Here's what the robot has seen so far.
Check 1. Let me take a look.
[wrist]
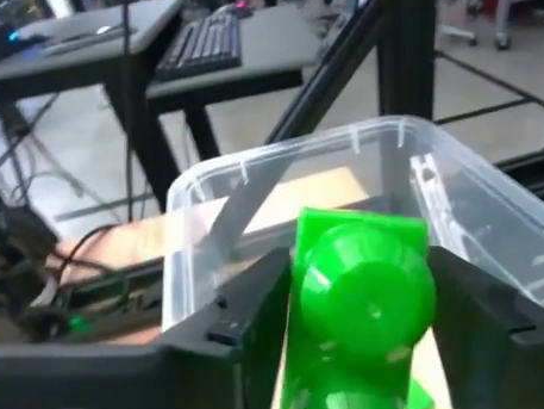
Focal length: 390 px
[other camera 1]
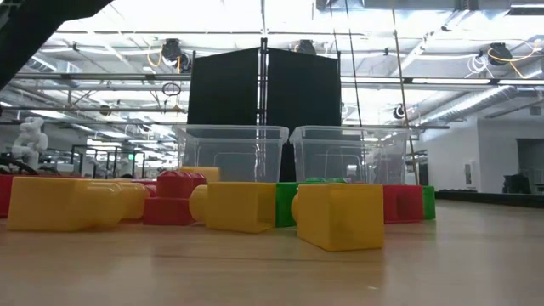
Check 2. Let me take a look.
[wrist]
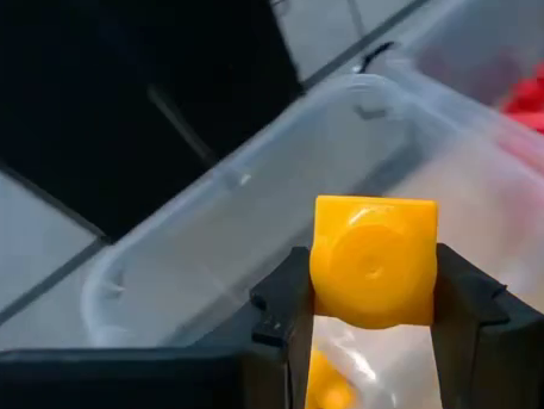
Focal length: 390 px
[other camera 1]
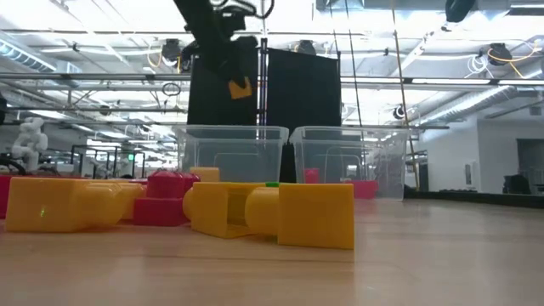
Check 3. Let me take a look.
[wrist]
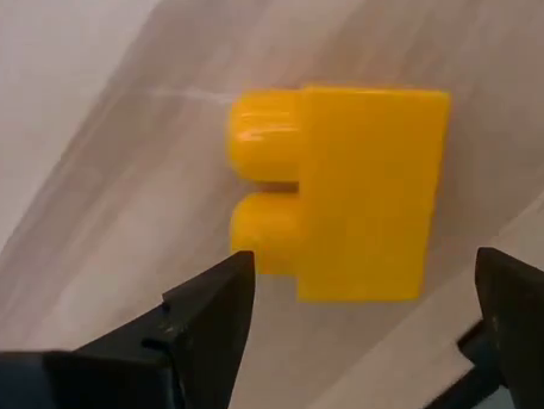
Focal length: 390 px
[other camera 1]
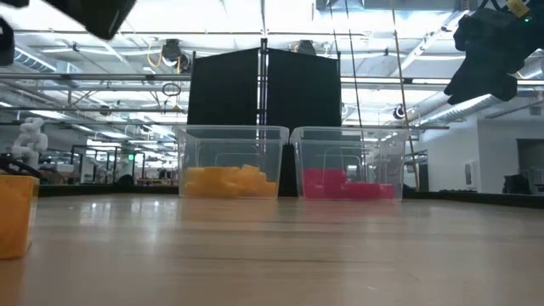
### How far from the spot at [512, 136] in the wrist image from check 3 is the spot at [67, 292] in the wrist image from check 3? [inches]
Approximately 7.0 in

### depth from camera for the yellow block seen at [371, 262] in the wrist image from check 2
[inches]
Approximately 3.3 in

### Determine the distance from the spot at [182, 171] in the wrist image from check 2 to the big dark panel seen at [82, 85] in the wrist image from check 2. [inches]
Approximately 18.1 in

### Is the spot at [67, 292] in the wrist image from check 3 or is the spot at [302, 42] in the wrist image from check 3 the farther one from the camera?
The spot at [67, 292] in the wrist image from check 3

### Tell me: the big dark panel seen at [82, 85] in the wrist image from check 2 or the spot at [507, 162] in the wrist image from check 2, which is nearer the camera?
The spot at [507, 162] in the wrist image from check 2

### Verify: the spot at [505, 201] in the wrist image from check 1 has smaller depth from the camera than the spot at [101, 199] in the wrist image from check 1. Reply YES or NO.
YES

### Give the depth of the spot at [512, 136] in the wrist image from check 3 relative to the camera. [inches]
Approximately 5.0 in

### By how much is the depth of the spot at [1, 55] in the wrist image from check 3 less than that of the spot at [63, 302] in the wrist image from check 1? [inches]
10.0 in

